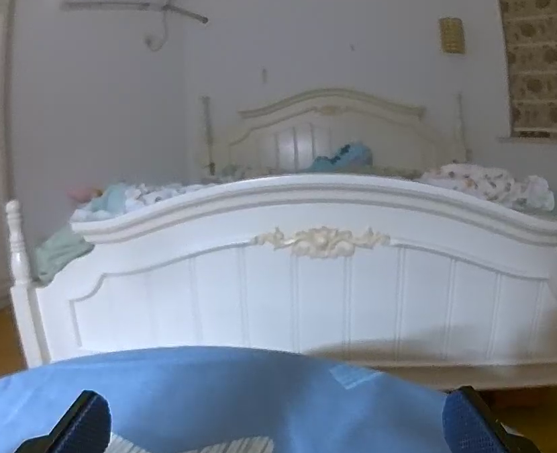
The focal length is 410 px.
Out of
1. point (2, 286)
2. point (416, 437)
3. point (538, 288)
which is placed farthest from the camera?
point (2, 286)

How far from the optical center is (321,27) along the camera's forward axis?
2.847 m

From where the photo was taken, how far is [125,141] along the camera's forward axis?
2.828 m

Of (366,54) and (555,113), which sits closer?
(555,113)

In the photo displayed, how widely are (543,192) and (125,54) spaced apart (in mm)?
2784

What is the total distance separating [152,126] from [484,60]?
2493 mm

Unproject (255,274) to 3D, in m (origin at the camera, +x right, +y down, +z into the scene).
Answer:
(-0.057, 0.119, 1.025)

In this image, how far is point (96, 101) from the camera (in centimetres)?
265.8

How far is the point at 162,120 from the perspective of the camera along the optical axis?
9.760 ft

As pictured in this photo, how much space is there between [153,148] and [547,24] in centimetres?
297.6

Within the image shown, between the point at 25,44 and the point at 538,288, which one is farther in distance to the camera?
the point at 25,44

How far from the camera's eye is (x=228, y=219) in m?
1.004

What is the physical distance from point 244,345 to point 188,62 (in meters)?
2.599

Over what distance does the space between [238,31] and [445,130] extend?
169.4cm

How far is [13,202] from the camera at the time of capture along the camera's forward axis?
1.075 meters

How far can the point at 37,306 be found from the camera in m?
1.121

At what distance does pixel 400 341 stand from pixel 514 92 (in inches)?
94.22

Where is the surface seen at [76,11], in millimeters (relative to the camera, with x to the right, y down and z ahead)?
(-1424, -1607, 2465)

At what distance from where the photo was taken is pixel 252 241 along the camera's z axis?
1.008 m

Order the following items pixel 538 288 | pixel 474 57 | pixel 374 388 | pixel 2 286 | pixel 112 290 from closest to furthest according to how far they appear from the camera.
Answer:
pixel 374 388, pixel 538 288, pixel 112 290, pixel 2 286, pixel 474 57

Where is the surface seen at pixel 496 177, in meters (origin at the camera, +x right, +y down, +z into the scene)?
(0.757, -0.191, 1.307)

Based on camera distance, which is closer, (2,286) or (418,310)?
(418,310)

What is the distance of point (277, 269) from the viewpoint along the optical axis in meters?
1.016
